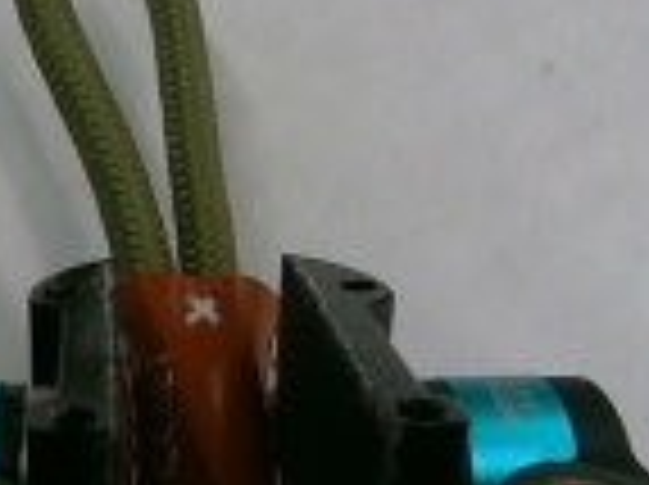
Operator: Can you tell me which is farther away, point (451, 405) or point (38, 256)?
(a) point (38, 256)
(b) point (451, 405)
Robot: a
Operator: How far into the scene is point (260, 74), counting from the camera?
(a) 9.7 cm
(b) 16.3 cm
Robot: b
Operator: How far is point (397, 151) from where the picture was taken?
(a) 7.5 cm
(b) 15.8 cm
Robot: b
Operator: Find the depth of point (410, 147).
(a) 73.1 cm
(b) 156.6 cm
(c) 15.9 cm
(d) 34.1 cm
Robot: c
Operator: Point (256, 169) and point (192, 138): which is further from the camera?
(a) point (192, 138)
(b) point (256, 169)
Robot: b
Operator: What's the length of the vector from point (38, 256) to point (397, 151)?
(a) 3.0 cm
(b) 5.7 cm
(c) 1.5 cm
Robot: b
